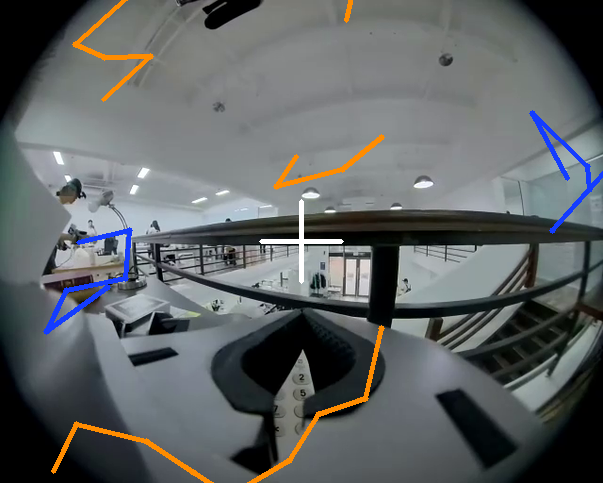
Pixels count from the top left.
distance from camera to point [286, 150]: 3.81 m
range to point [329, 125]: 2.89 m
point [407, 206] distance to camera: 5.91 m
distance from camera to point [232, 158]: 3.20 m
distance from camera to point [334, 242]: 0.34 m
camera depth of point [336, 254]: 8.33 m
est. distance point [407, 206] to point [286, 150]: 6.02 m
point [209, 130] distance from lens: 2.39 m
